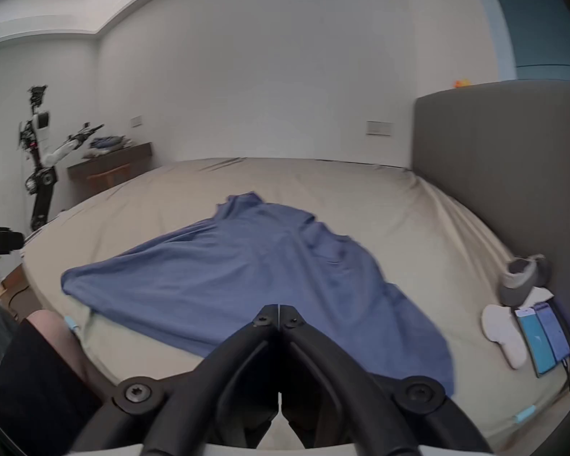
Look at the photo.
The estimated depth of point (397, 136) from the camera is 1189 millimetres.
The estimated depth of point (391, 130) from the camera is 1180 millimetres.
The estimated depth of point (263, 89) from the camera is 1223 millimetres.
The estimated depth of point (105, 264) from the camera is 359 millimetres.
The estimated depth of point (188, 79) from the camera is 1243 millimetres.
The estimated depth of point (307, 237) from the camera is 448 millimetres.
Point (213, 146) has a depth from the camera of 1520 millimetres.
